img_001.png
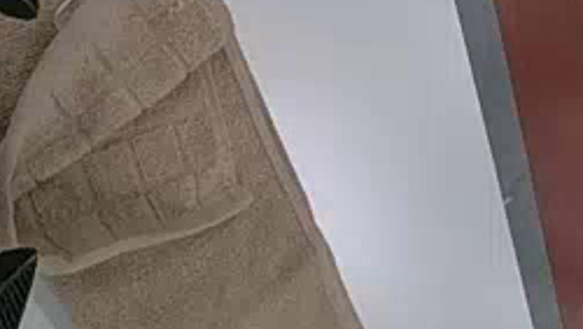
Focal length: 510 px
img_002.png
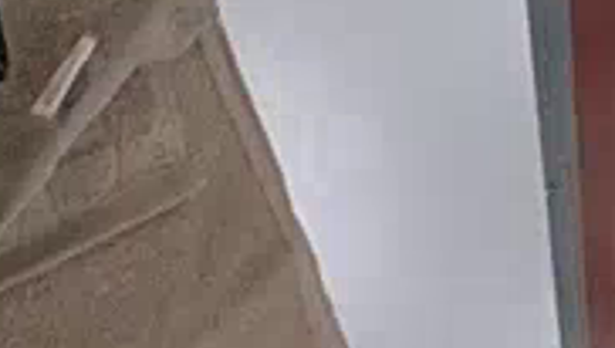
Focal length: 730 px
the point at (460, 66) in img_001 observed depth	46.9 cm.
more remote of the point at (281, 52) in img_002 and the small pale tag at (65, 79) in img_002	The point at (281, 52) in img_002.
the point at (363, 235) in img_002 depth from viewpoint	40.6 cm.
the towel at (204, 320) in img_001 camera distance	30.5 cm.
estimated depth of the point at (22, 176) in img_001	22.8 cm.
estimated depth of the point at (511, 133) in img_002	49.5 cm.
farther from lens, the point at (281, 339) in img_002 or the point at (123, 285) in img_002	The point at (281, 339) in img_002.
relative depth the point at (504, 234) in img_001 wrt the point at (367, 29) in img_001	14.7 cm.
